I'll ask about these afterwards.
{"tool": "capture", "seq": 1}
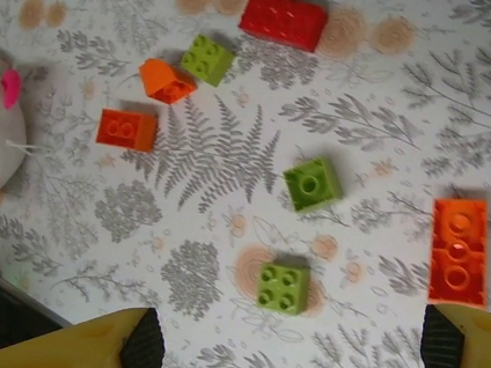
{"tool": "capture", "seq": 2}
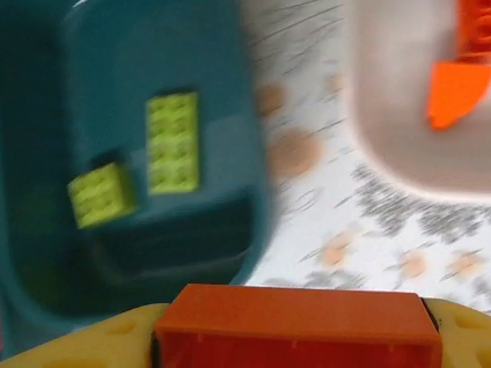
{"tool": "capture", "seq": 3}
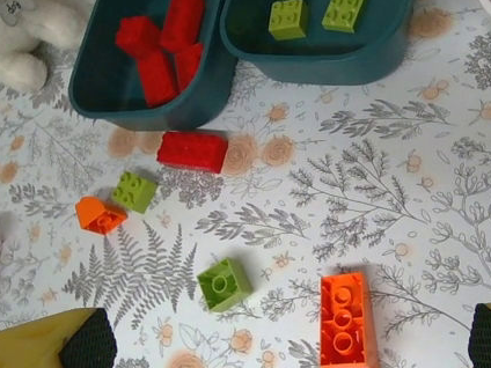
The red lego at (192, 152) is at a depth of 425 millimeters.
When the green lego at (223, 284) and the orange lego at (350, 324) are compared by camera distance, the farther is the green lego.
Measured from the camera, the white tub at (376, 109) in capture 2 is 259 millimeters away.
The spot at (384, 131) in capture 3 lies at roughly 362 millimeters from the camera.
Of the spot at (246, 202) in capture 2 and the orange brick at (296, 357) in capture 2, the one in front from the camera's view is the orange brick at (296, 357) in capture 2.
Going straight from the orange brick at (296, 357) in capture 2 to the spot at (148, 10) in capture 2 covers 302 millimeters.
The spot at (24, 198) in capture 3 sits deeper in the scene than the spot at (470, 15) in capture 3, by 191 millimeters.
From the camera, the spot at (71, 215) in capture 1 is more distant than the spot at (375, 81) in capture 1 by 131 millimeters.
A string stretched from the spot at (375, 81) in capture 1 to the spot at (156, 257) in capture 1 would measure 232 millimeters.
